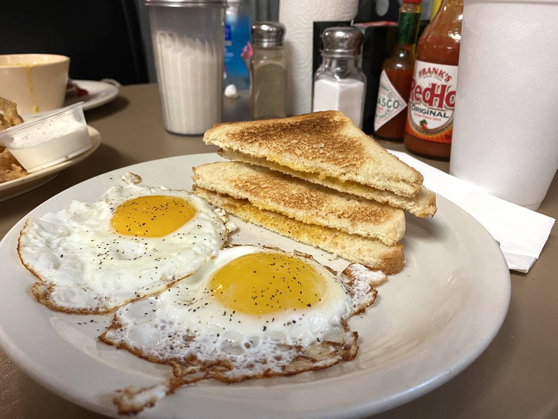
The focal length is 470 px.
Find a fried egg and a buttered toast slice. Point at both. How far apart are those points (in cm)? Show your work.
Fried egg: pixel (120, 247), depth: about 23.7 cm
Buttered toast slice: pixel (319, 149), depth: about 27.5 cm
Offset across the image: about 11.8 cm
Depth offset = 27.5 - 23.7 = 3.8 cm
Total distance = sqrt(offset across the image^2 + depth offset^2) = sqrt(11.8^2 + 3.8^2) = 12.4 cm
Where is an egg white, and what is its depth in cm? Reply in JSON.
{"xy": [241, 333], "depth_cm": 19.4}
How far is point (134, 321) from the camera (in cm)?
19.8
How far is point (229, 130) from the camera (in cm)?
29.7
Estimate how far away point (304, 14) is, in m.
0.403
